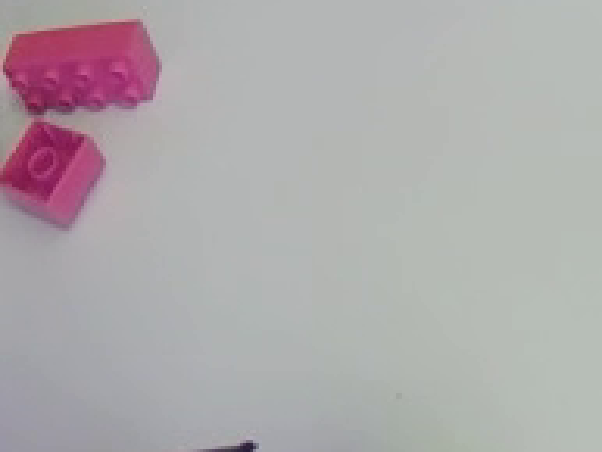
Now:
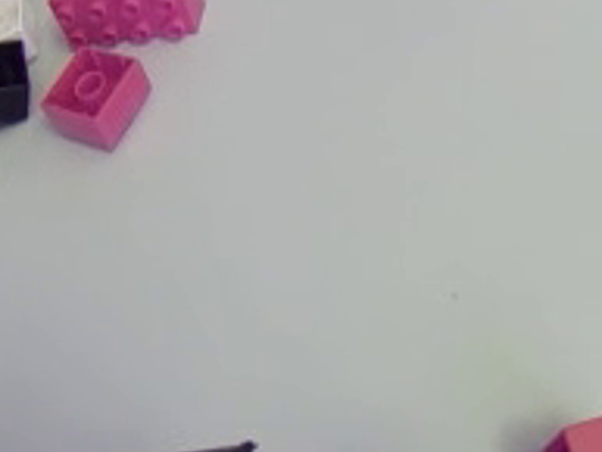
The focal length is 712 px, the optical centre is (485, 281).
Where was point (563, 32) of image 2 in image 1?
[525, 101]
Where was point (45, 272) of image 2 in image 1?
[5, 352]
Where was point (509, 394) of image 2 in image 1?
out of view
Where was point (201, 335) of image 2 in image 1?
[153, 425]
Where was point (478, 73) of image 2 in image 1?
[434, 149]
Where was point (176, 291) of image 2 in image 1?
[129, 379]
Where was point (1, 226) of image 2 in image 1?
out of view
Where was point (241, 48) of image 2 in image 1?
[195, 118]
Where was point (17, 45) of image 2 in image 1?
out of view
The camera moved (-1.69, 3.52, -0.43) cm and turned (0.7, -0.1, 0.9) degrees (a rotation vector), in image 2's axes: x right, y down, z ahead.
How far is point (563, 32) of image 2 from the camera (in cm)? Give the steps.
Same point in image 1: (525, 101)
Lens distortion: too large to triangulate
Depth by eye ≈ 28.3 cm
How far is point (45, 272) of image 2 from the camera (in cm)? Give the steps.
Same point in image 1: (5, 352)
Lens distortion: too large to triangulate
Depth by eye ≈ 22.6 cm
